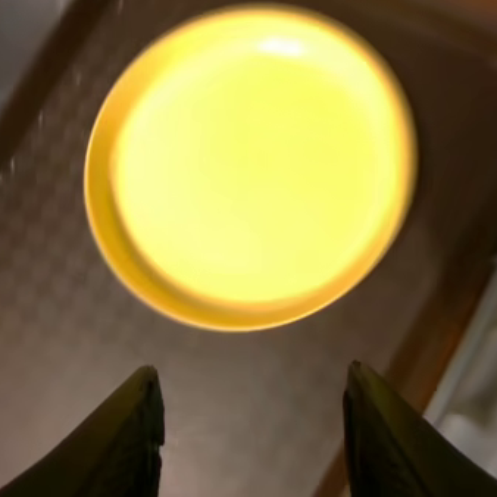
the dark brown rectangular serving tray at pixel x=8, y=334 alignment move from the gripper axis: 5.9 inches to the left and 4.4 inches down.
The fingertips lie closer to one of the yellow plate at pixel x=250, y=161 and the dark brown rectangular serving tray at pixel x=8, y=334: the yellow plate.
